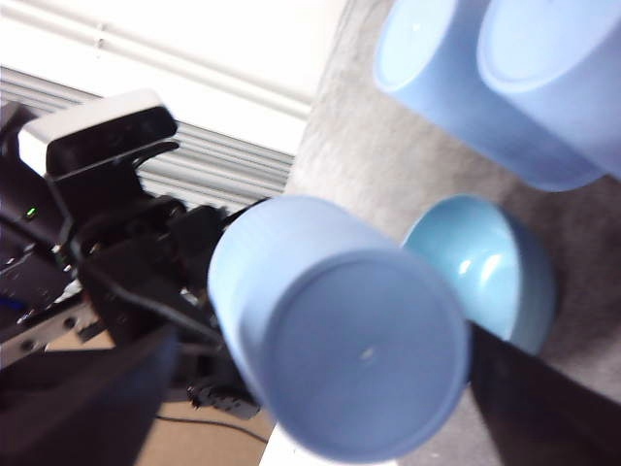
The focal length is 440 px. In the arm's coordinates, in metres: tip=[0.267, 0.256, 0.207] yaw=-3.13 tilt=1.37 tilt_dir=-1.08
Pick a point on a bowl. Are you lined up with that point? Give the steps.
Bowl: at (497, 267)
Going straight down, the gripper lands at: (321, 336)
Error right in the picture ~ -0.070 m, after correcting for the viewing angle (in raw pixels, the point is right of the landing spot)
Error up in the picture ~ 0.115 m
Picture right, in the arm's axes = (cos(yaw), sin(yaw)) = (cos(-3.13), sin(-3.13)) = (-1.000, -0.012)
Picture up, in the arm's axes = (-sin(yaw), cos(yaw)) = (0.012, -1.000)
Move = error right * picture right + error up * picture up = -0.070 * (-1.000, -0.012) + 0.115 * (0.012, -1.000) = (0.071, -0.114) m
Goal = tip + move = (0.267, 0.256) + (0.071, -0.114) = (0.338, 0.142) m
Length of the move = sqrt(0.071**2 + (-0.114)**2) = 0.134 m
Lined up (within 0.02 m)? 0.134 >= 0.02, so no
